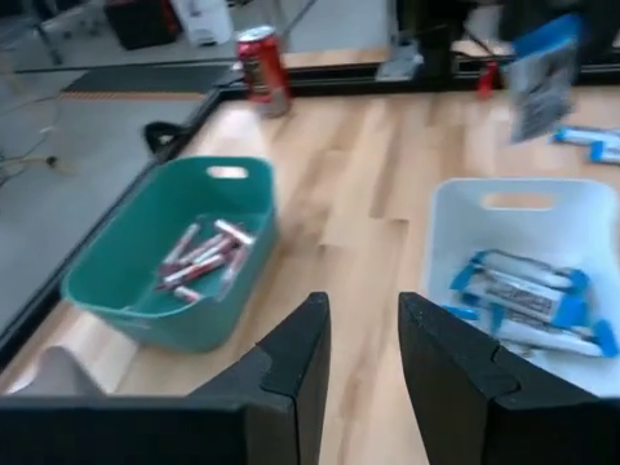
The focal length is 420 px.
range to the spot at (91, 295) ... 38.6 centimeters
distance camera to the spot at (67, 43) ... 448.4 centimeters
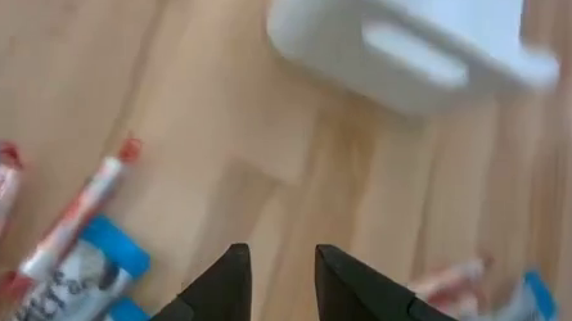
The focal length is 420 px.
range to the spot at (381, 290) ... 7.8 centimeters
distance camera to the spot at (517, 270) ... 29.1 centimeters
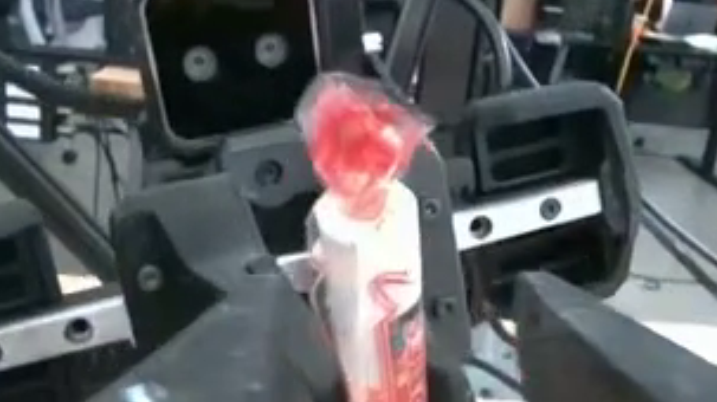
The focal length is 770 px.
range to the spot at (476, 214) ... 19.1 centimeters
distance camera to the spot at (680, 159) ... 453.7 centimeters
